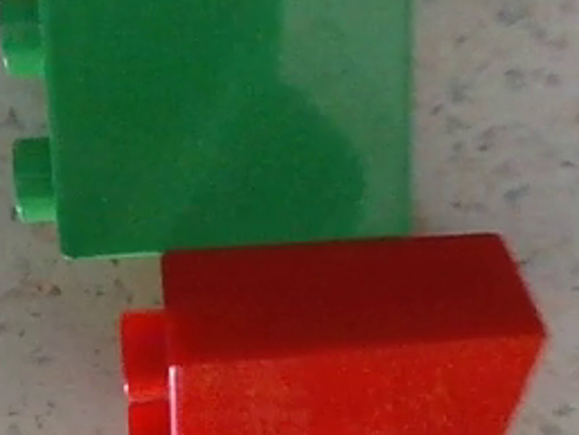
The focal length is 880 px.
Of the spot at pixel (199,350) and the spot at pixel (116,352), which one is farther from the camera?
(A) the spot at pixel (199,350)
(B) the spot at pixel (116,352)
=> (B) the spot at pixel (116,352)
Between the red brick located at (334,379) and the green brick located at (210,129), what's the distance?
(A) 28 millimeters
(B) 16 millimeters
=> (A) 28 millimeters
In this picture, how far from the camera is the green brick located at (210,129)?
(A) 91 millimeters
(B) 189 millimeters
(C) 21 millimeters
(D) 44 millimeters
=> (A) 91 millimeters
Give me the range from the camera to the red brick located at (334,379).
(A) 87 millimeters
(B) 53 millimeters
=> (A) 87 millimeters
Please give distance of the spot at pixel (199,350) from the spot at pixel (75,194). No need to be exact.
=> 21 millimeters
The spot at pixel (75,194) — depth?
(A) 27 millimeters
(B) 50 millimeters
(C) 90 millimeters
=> (C) 90 millimeters
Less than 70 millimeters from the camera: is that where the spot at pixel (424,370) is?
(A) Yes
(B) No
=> (B) No
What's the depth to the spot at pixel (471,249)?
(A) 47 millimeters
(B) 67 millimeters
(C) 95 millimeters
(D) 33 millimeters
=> (C) 95 millimeters
